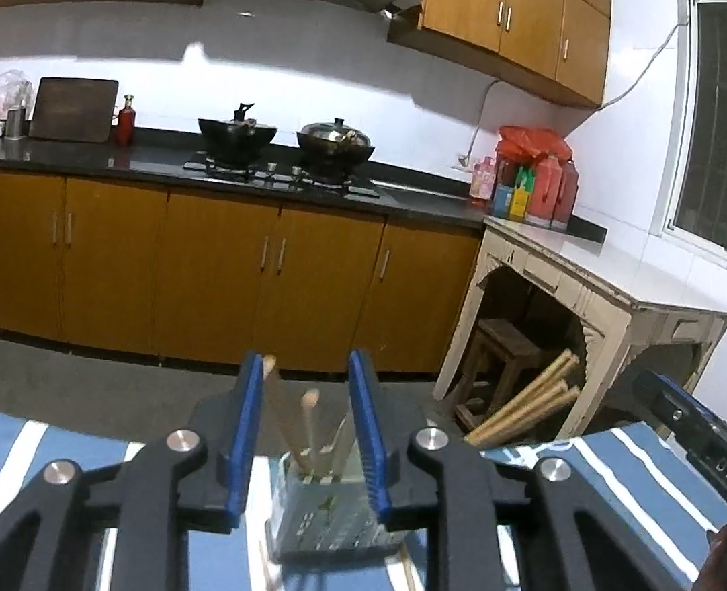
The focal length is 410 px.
farther from viewpoint the pale green slotted utensil holder near <332, 520> vs the white side table near <605, 288>:
The white side table
the spot at <105, 70> distance from lens:
1.39 m
the spot at <515, 503> depth estimate:
0.08 m
the spot at <106, 251> depth (from camera):
1.22 m
